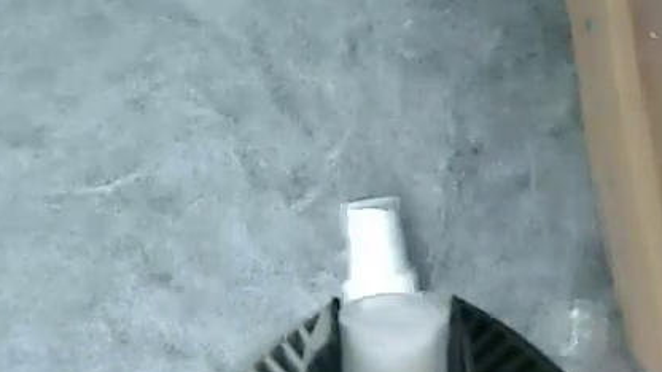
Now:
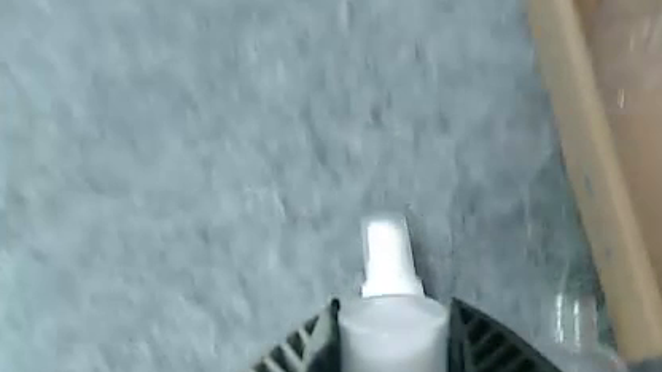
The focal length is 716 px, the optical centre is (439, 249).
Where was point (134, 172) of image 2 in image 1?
[50, 118]
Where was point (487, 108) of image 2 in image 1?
[492, 44]
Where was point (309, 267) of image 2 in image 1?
[281, 240]
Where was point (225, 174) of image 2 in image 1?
[166, 122]
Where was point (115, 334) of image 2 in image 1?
[65, 311]
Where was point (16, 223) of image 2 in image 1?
out of view
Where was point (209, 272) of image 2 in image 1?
[163, 243]
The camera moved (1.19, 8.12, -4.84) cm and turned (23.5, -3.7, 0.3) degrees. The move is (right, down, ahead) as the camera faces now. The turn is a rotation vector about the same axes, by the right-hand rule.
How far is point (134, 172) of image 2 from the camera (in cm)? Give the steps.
Match in image 1: (50, 118)
Lens distortion: small
Corrected for the turn = (50, 118) rotated by (-23.5, 3.7, -0.3) degrees = (105, 417)
Shift in y = 417 - 172 = 245 px
Pixels from centre = 417 - 249 = 168 px
Depth = (focal length × move down - pixels from centre × move ahead) / shift = (716 × 8.12 - 168 × (-4.84)) / 245 = (5813.92 - (-813.12)) / 245 = 6627.04 / 245 = 27.0 cm
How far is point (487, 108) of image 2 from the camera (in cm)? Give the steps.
Match in image 1: (492, 44)
Lens distortion: small
Corrected for the turn = (492, 44) rotated by (-23.5, 3.7, -0.3) degrees = (537, 343)
Shift in y = 343 - 108 = 235 px
Pixels from centre = 343 - 249 = 94 px
Depth = (focal length × move down - pixels from centre × move ahead) / shift = (716 × 8.12 - 94 × (-4.84)) / 235 = (5813.92 - (-454.96)) / 235 = 6268.88 / 235 = 26.7 cm
